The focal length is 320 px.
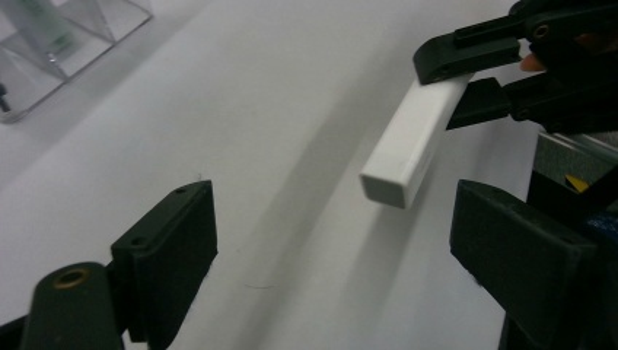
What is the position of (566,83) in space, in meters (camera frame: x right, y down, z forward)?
(0.123, -0.044, 0.150)

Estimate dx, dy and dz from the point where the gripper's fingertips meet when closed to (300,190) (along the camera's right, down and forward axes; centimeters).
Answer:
(-1.4, 0.2, 7.9)

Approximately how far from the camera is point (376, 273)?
175 mm

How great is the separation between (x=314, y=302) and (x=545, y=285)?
115mm

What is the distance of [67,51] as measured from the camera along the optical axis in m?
0.194

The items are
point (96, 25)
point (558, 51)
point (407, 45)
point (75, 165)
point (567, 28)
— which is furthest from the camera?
point (407, 45)

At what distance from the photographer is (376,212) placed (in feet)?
0.631

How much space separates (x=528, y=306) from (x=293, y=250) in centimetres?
11.8

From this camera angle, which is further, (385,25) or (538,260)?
(385,25)

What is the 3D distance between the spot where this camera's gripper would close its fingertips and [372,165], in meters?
0.023

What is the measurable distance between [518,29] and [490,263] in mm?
104

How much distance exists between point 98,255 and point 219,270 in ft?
0.199

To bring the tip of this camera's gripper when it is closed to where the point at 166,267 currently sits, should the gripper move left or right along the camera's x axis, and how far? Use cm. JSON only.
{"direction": "left", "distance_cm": 4.1}

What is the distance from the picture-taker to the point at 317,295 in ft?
0.541

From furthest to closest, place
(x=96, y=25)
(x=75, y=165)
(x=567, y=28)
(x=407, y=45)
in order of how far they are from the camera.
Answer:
(x=407, y=45), (x=96, y=25), (x=75, y=165), (x=567, y=28)

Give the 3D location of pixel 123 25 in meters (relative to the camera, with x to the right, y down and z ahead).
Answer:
(-0.131, -0.106, 0.222)

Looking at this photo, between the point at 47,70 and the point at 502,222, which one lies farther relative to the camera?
the point at 47,70

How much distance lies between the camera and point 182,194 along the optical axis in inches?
3.46

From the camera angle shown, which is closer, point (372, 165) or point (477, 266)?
point (477, 266)

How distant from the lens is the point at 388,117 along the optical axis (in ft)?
0.751

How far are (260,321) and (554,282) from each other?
12.7cm

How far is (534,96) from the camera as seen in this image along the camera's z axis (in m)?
0.157

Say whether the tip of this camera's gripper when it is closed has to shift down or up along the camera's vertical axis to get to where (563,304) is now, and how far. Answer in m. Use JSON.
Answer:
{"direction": "down", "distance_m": 0.019}

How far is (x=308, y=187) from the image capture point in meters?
0.194

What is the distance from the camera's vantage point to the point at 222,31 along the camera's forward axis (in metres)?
0.247

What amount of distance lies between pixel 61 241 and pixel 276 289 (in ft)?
0.367

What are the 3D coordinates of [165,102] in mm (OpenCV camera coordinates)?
(-95, -48, 208)
